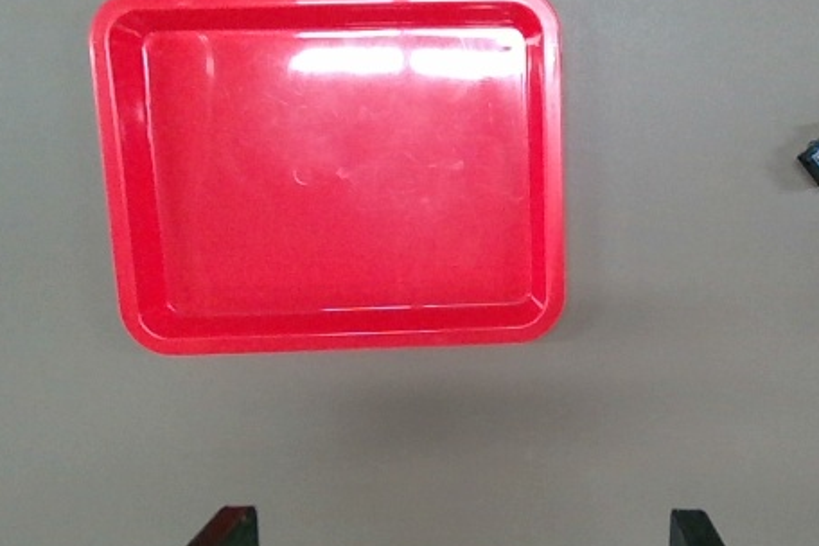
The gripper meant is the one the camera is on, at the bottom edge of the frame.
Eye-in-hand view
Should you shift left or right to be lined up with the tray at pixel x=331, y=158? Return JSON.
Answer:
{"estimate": "left"}
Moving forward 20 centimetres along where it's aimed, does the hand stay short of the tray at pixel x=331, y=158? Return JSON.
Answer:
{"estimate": true}
